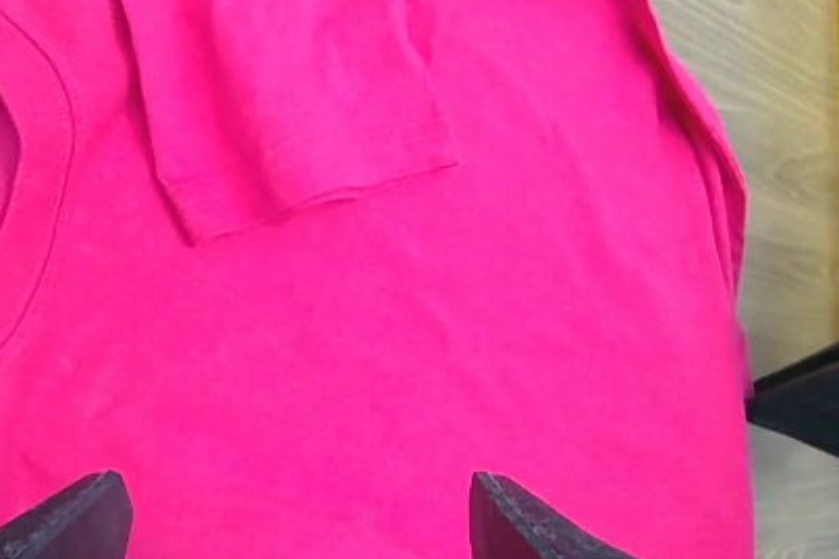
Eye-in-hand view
Input: Find: distance between gripper tips and the t-shirt at x=345, y=200.
Output: 22.2 cm
